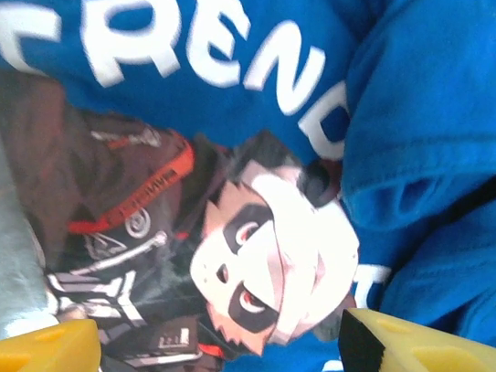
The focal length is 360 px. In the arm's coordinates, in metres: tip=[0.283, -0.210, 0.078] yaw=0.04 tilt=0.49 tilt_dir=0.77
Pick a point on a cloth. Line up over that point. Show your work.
Cloth: at (379, 76)
Where the gripper would land: (170, 266)
Gap right in the image ≈ 0.066 m
Gap up in the image ≈ 0.069 m
Image right, in the arm's axes = (cos(yaw), sin(yaw)) = (cos(0.04), sin(0.04)) = (0.999, 0.040)
Image up, in the arm's axes = (-sin(yaw), cos(yaw)) = (-0.040, 0.999)
Move = gap right × image right + gap up × image up = 0.066 × (0.999, 0.040) + 0.069 × (-0.040, 0.999) = (0.063, 0.072) m
New position = tip + move = (0.283, -0.210) + (0.063, 0.072) = (0.346, -0.138) m
Distance to move = √(0.063² + 0.072²) = 0.096 m
Lined up to begin with (within 0.02 m)? 0.096 ≥ 0.02, so no
